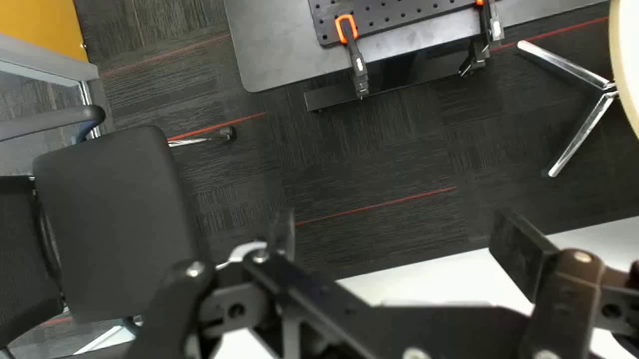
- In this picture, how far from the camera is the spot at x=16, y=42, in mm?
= 1198
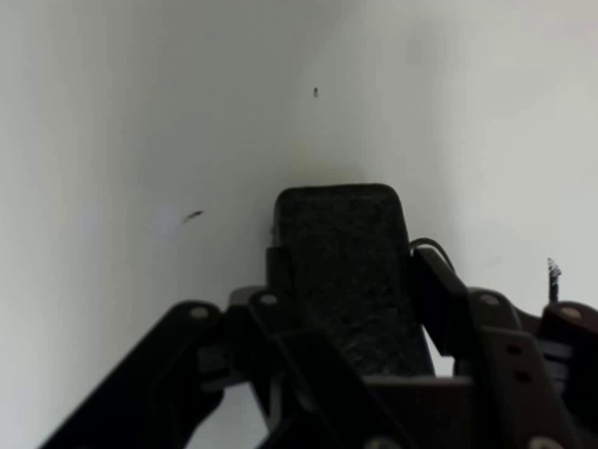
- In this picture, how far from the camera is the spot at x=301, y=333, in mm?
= 103
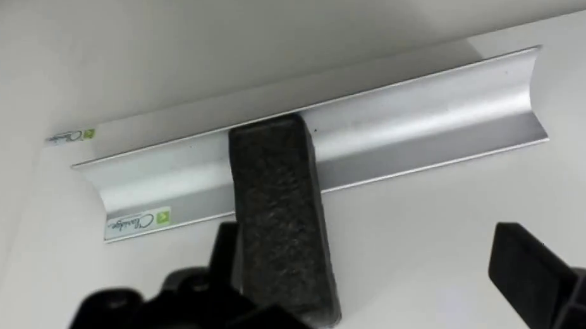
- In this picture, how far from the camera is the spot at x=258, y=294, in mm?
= 244
